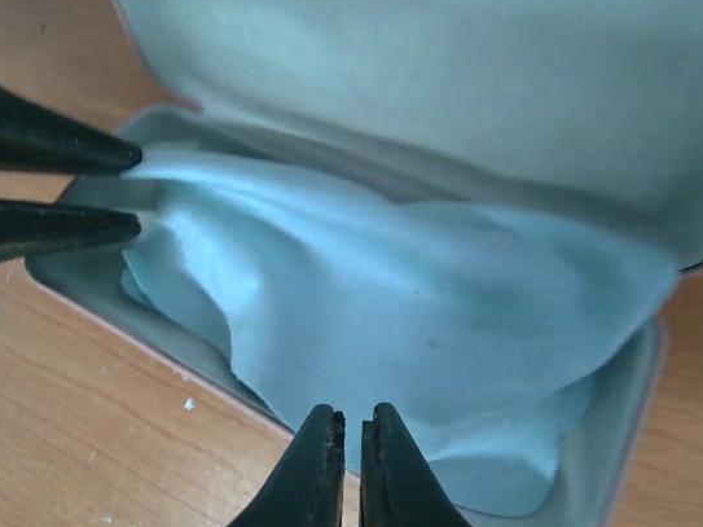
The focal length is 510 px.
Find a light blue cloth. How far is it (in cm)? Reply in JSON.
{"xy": [471, 316], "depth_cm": 12.5}
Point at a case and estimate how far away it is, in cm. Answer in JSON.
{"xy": [549, 97], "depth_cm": 12.1}
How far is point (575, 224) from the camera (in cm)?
11.8
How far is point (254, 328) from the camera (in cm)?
13.3
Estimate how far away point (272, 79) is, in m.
0.157
